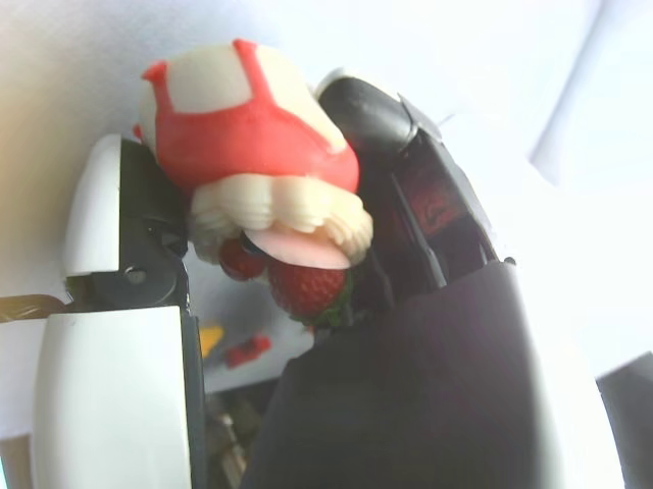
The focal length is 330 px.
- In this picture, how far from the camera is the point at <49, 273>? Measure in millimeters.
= 163
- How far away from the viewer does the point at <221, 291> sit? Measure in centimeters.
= 27.6
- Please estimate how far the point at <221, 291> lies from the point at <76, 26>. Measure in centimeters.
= 20.8
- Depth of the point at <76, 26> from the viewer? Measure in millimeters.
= 93
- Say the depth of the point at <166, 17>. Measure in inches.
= 4.1
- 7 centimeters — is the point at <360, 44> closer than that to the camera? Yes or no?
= no
